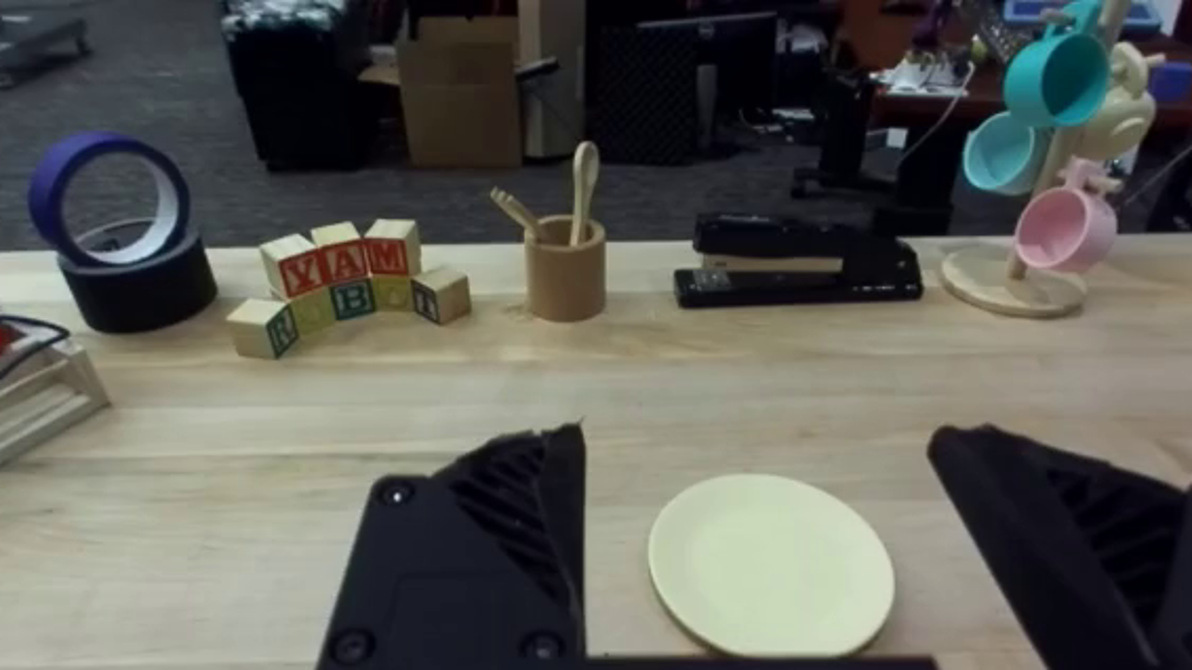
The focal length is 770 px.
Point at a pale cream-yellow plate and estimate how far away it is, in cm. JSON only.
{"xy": [767, 557], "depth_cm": 37.7}
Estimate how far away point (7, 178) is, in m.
3.247
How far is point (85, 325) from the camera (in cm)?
56.3
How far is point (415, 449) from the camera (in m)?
0.449
